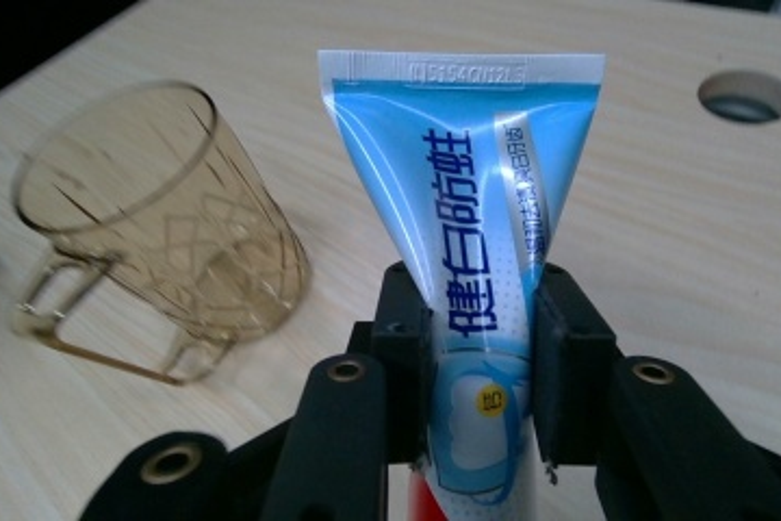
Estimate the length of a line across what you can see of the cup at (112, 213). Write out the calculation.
Actual size ≈ 12.2 cm
Endpoints: (57, 130), (214, 367)
Apparent size = √((214 − 57)² + (367 − 130)²) = 284 px
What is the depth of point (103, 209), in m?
0.201
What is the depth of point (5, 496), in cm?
21.5
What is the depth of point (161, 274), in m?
0.181
